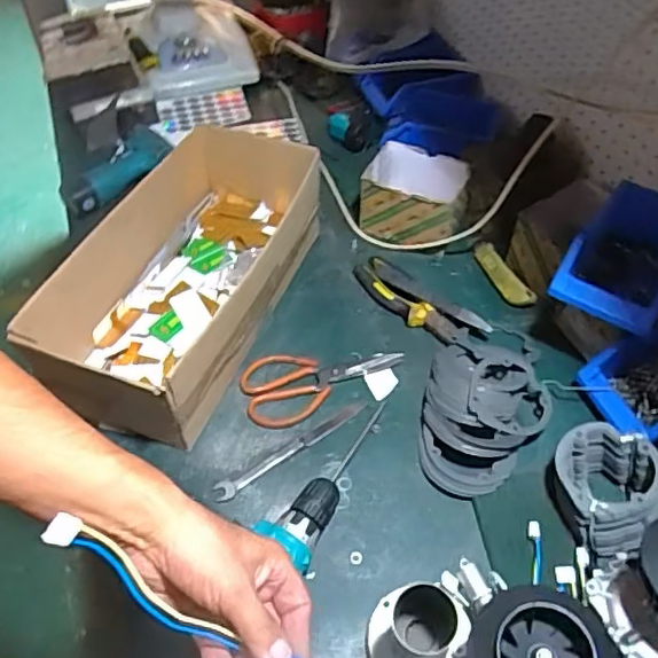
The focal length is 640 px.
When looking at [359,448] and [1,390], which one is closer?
[1,390]

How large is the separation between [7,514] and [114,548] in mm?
1151

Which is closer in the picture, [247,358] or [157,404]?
[157,404]

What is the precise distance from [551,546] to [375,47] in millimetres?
955

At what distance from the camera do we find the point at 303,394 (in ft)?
2.605

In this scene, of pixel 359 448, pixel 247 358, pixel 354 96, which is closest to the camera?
pixel 359 448

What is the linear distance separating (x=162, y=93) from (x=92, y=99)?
0.415ft

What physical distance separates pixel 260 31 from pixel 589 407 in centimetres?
93.4

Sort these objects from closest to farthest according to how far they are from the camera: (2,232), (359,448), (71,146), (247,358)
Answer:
(359,448) → (247,358) → (71,146) → (2,232)

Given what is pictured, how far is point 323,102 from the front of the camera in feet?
4.126

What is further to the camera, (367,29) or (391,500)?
(367,29)

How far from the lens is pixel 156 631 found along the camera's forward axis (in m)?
1.298

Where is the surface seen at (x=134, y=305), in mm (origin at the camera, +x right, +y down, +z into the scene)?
(-261, -32, 863)

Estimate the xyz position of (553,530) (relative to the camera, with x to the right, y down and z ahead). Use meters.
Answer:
(0.233, 0.210, 0.670)

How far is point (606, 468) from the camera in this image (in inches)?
27.81

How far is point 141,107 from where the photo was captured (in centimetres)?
112.6

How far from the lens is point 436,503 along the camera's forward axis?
27.59 inches

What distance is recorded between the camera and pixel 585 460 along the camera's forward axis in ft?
2.305

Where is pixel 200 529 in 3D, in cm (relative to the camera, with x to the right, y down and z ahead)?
(-8.6, 13.4, 43.0)

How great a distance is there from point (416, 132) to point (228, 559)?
0.810 metres

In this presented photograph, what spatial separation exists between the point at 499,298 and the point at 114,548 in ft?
2.074

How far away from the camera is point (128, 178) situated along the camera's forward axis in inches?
39.54

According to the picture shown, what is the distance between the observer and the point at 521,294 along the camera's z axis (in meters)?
0.878
